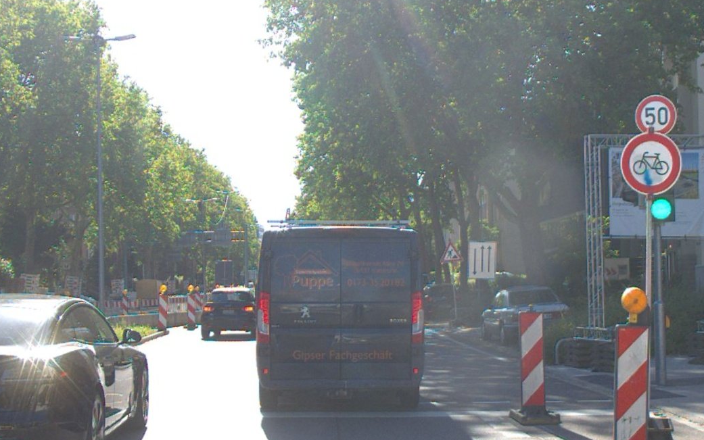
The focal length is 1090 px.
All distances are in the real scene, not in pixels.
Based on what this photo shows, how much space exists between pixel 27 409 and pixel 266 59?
1218 inches

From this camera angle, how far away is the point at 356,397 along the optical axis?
489 inches

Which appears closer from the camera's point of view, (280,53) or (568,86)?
(568,86)

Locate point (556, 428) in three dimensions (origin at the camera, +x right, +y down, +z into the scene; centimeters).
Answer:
(216, 210, 1143)

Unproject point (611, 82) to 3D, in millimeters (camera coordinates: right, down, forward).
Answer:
(7998, -4037, 33926)

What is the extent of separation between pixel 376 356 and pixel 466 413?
1.27 metres

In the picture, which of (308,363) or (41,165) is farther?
(41,165)

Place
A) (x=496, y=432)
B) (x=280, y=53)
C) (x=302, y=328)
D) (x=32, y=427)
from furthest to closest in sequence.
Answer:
1. (x=280, y=53)
2. (x=302, y=328)
3. (x=496, y=432)
4. (x=32, y=427)

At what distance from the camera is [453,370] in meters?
19.3

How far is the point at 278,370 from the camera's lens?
12490mm

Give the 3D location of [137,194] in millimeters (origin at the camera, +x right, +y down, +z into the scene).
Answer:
(-14481, -1584, 73957)

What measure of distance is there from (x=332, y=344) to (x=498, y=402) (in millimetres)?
2638

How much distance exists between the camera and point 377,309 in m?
12.6

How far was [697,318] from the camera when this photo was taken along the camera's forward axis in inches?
872

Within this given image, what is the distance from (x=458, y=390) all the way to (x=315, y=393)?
2944 millimetres

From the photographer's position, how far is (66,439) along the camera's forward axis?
7621mm

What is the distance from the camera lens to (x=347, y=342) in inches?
494

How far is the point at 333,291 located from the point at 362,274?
0.38 metres

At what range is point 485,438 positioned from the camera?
10.7 m

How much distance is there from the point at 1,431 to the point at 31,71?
53623 mm

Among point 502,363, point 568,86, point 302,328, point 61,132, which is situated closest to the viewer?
point 302,328

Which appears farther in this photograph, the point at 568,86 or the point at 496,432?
the point at 568,86

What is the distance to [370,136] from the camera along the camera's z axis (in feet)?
122
